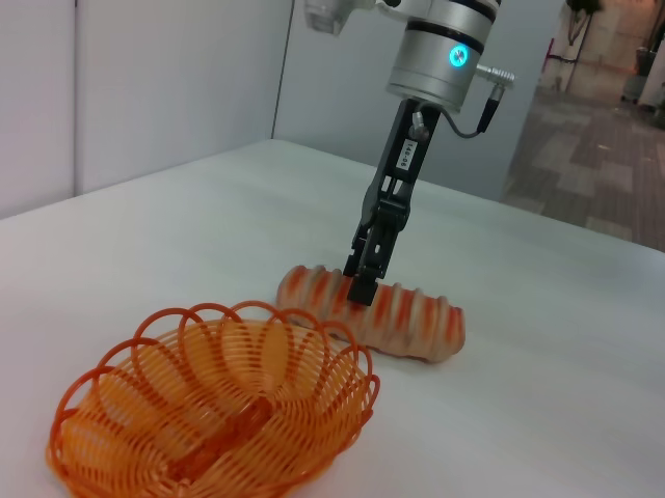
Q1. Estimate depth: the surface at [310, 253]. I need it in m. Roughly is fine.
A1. 0.59

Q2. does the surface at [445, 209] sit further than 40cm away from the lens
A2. Yes.

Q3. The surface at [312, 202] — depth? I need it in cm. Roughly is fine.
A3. 72

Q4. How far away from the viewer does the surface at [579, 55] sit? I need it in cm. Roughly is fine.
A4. 473

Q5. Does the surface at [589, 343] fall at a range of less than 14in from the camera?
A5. No.

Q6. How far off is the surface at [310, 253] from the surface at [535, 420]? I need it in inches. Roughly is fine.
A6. 10

